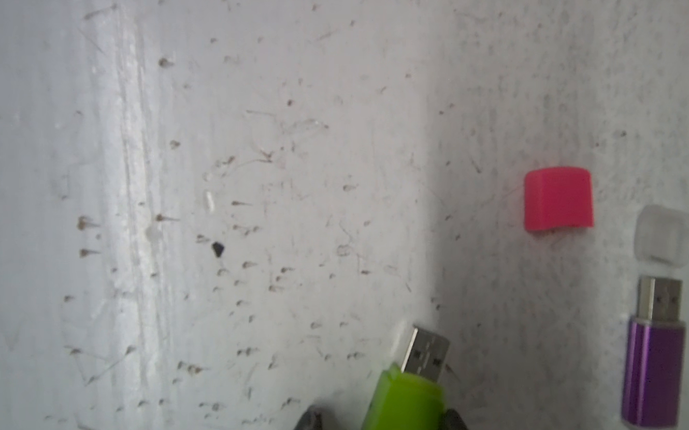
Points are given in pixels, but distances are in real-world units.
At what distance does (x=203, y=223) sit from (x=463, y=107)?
7.9 centimetres

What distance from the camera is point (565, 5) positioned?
0.107 meters

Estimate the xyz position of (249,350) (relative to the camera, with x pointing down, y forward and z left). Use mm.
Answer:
(34, 96, 25)

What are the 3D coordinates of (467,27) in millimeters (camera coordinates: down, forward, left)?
(-52, 104, -37)

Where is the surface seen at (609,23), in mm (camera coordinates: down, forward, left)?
(-59, 108, -87)

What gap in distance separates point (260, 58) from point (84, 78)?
0.042 meters

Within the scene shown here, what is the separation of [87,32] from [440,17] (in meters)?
0.092

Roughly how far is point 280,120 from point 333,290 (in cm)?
4.6

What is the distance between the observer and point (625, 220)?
0.108 metres

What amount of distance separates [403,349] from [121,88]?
0.322ft

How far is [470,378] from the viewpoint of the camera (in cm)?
10.2

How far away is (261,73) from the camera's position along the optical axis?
9.8 centimetres

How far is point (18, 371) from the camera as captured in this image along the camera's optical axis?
3.58 inches

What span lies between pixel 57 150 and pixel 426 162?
0.307 feet

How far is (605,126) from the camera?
0.108 meters

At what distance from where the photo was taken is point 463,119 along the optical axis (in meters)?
0.103

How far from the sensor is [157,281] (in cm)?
9.4

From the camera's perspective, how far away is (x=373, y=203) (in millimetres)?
100
